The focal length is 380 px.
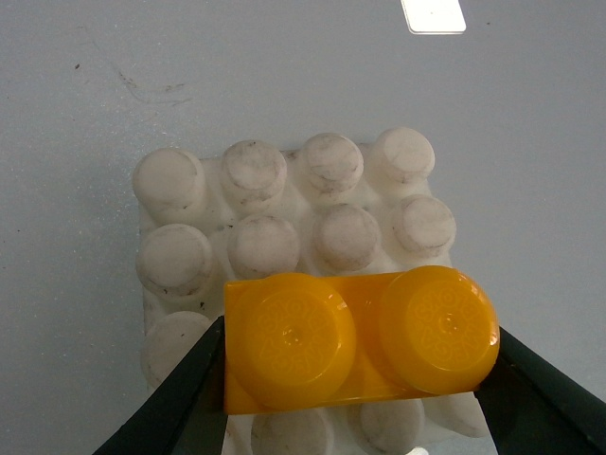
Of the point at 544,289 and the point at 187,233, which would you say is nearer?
the point at 187,233

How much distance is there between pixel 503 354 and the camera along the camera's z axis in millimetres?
80

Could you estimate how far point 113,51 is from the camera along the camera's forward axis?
0.609 feet

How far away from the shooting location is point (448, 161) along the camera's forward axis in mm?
183

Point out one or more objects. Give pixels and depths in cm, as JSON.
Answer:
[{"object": "yellow block", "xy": [360, 336], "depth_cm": 8.3}, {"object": "table", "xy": [86, 85], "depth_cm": 17.8}]

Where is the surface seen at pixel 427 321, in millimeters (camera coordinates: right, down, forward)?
(25, 18, 76)

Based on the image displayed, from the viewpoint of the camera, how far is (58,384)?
0.135 meters

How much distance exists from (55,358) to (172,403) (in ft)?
0.319

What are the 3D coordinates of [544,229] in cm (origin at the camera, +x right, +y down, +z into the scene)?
(11.5, -0.2, 17.8)

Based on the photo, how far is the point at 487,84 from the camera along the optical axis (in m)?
0.203

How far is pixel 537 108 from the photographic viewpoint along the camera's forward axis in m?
0.202

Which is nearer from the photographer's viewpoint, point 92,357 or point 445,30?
point 92,357

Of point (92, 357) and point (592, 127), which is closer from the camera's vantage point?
point (92, 357)

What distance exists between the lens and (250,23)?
0.201 metres

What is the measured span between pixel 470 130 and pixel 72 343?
0.661 ft

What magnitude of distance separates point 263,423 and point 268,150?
0.303 ft

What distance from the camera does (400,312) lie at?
3.03 inches

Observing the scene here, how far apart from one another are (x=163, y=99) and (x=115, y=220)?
64 millimetres
